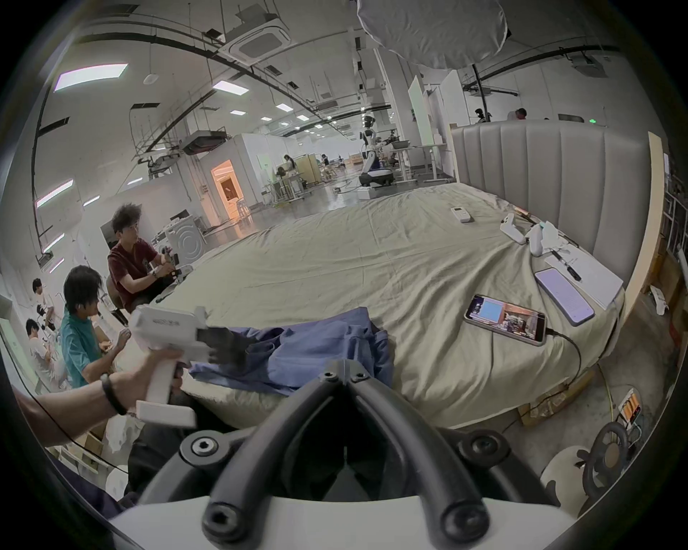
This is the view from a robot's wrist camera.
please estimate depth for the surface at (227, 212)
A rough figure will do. Depth: 674 centimetres.
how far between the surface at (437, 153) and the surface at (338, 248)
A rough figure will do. I get 434 centimetres.
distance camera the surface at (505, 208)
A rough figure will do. It's 60 centimetres away.
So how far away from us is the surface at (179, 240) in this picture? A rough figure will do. The surface at (179, 240) sits about 219 centimetres away.
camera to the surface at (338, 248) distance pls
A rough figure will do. I'd estimate 69 centimetres.
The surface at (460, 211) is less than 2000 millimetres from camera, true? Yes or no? yes
